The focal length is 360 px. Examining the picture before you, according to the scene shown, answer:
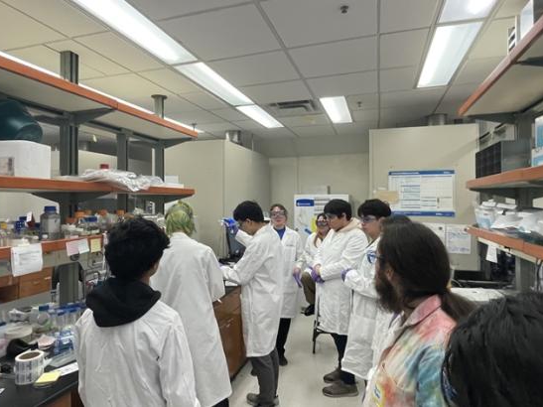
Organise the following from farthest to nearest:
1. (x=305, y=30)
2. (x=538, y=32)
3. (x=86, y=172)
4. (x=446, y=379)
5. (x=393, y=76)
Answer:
(x=393, y=76), (x=305, y=30), (x=86, y=172), (x=538, y=32), (x=446, y=379)

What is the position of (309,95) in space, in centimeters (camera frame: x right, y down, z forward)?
(42, -122, 407)

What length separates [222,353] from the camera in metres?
2.18

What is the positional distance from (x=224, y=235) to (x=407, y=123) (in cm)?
320

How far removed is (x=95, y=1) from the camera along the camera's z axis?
2171 mm

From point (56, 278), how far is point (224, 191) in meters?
2.40

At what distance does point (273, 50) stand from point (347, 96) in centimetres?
158

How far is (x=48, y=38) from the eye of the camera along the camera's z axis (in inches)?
100

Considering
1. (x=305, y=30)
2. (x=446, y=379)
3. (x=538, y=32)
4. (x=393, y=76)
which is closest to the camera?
(x=446, y=379)

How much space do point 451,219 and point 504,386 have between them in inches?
167

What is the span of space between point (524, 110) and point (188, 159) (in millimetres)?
3643

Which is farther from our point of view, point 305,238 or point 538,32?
point 305,238

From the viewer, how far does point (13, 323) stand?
6.18 ft

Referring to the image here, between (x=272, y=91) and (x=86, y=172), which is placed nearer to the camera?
(x=86, y=172)

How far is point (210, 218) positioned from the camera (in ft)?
15.3

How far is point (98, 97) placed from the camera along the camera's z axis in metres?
1.98

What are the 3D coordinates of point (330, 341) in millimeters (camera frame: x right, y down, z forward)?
(657, 1562, 4073)

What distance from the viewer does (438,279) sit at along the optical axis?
3.71 ft

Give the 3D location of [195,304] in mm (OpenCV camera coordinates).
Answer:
(-441, 580, 2061)

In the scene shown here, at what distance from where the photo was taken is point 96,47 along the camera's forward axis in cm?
272

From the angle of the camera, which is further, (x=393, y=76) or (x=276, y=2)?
(x=393, y=76)

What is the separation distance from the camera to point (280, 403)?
280 centimetres

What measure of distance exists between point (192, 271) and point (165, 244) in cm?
68
